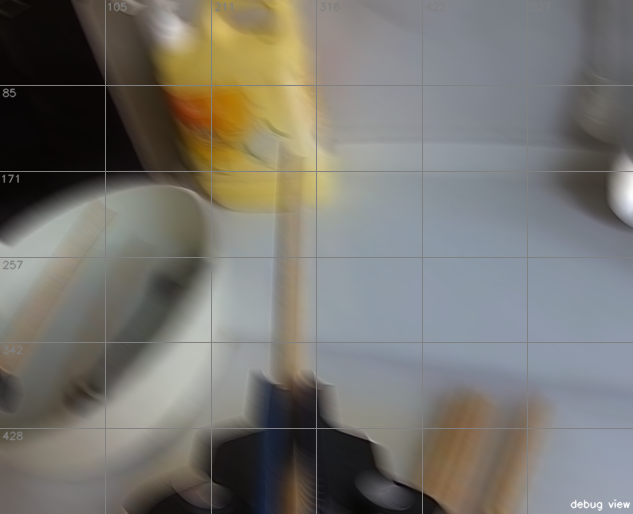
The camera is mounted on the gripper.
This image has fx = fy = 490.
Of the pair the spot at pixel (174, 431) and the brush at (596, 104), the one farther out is the brush at (596, 104).
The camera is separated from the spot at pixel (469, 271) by 37.1 centimetres.
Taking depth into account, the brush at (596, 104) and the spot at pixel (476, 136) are 12.8 centimetres apart.
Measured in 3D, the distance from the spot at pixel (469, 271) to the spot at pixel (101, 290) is 31.9 centimetres.
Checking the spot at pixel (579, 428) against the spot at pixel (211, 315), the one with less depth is the spot at pixel (579, 428).
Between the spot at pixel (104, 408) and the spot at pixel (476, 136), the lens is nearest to the spot at pixel (104, 408).
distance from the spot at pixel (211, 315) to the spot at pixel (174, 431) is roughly 8.5 centimetres
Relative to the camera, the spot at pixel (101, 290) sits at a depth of 41.1 centimetres.
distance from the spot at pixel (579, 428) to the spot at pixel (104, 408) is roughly 27.6 centimetres
